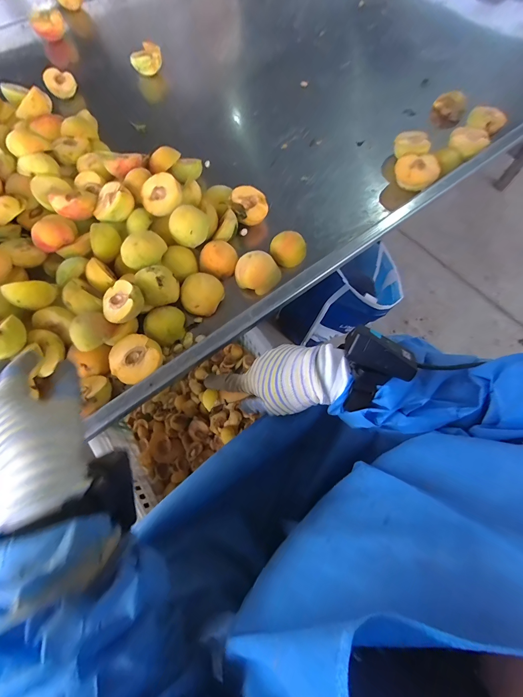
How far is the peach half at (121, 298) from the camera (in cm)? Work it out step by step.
Endpoints: (121, 278), (121, 323)
Real size ~ 6.2 cm
Apparent size = 323 - 278 = 45 px
Focal length ~ 310 px
Distance = focal length * real size / apparent size = 310 * 6.2 / 45 = 42.7 cm
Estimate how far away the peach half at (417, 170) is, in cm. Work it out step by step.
Endpoints: (394, 172), (440, 172)
Real size ~ 8.2 cm
Apparent size = 440 - 394 = 46 px
Distance = focal length * real size / apparent size = 310 * 8.2 / 46 = 55.3 cm
